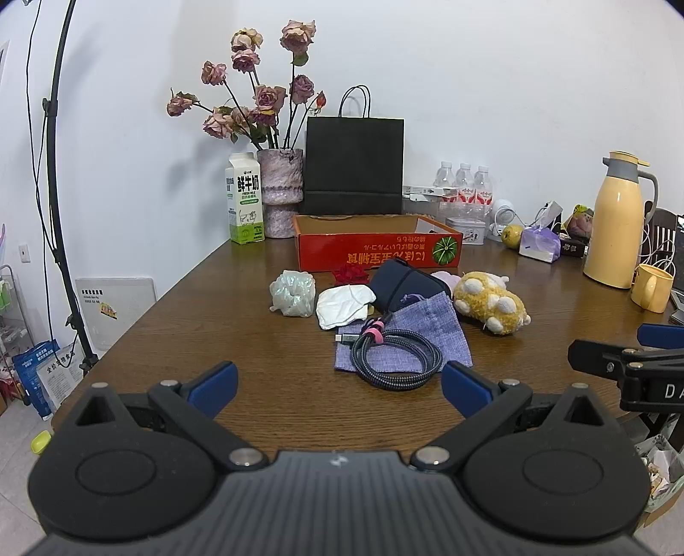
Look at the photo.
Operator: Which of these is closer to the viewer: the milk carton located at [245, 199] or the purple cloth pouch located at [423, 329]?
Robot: the purple cloth pouch
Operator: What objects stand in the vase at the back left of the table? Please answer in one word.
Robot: Flowers
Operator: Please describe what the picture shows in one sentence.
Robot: A black gripper with blue pads faces a brown wooden table holding assorted items, including a vase of dried flowers, a black paper bag, a red box, a coiled cable on a cloth, a plush toy and a yellow thermos, against a white wall.
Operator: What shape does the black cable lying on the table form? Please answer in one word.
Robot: Loop
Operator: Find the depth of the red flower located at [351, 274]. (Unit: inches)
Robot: 19.4 inches
